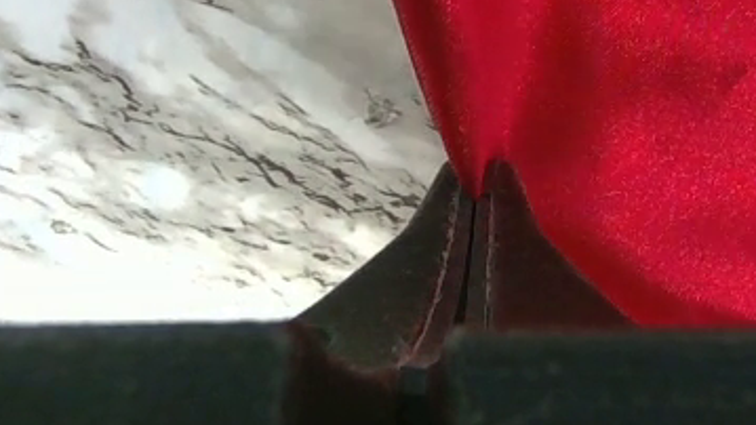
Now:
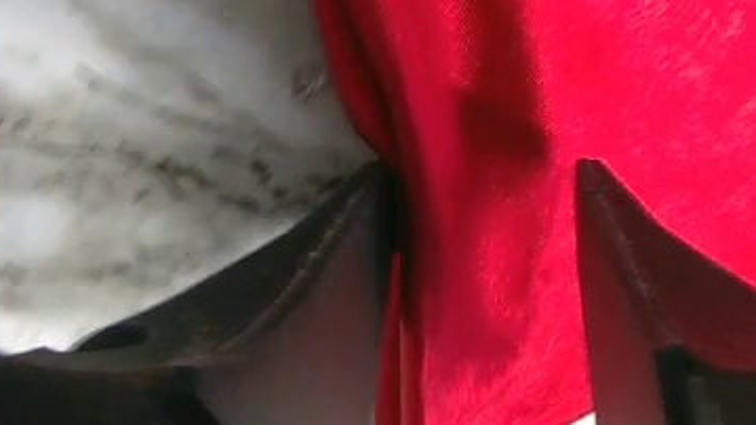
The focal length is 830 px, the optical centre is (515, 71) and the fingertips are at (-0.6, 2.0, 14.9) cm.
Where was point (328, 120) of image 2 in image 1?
[399, 146]
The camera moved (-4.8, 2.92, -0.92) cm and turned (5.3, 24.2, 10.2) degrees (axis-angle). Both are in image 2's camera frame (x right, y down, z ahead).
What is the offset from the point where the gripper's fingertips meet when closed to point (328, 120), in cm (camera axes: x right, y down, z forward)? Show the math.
In image 1: (399, 146)
Lens distortion: small
With the camera's turn undone = (399, 146) rotated by (-5.3, -24.2, -10.2) degrees = (17, 303)
Shift in x = 17 - 328 = -311 px
Pixels from centre = 17 - 515 = -498 px
Depth = (focal length · move right - pixels from centre · move ahead) / shift = (830 · (-4.8) - (-498) · (-0.92)) / (-311) = (-3984 - 458.16) / (-311) = -4442.16 / (-311) = 14.3 cm
Right of the camera = (x - centre x) · depth / focal length = (328 - 515) · 14.3 / 830 = -3.2 cm
Down from the camera = (y - centre y) · depth / focal length = (120 - 71) · 14.3 / 830 = 0.8 cm
Offset = (right, down, depth) - fingertips = (-3.2, 0.8, 14.3) - (-0.6, 2.0, 14.9) = (-2.6, -1.2, -0.6) cm
Would the fingertips close on that exact spot? maybe
